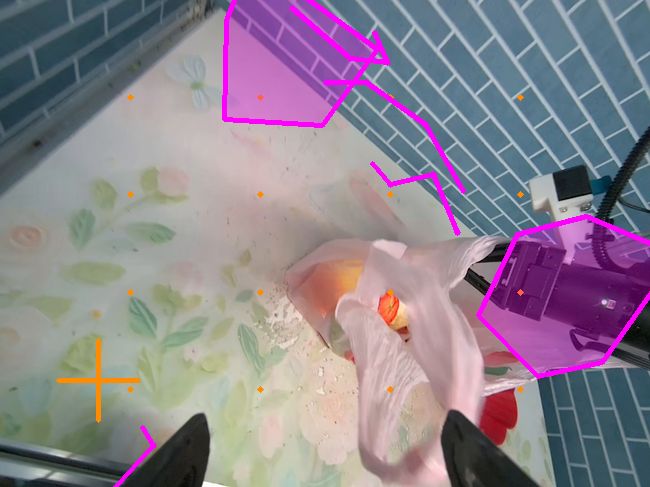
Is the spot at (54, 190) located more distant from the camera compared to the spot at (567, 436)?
no
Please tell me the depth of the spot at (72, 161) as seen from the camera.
about 33.4 centimeters
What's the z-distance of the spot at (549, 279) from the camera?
about 24.5 centimeters
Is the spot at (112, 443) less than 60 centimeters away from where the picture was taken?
yes
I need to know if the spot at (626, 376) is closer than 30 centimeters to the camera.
no
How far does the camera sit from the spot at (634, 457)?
about 57.6 centimeters
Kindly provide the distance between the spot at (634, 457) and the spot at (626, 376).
about 16.6 centimeters
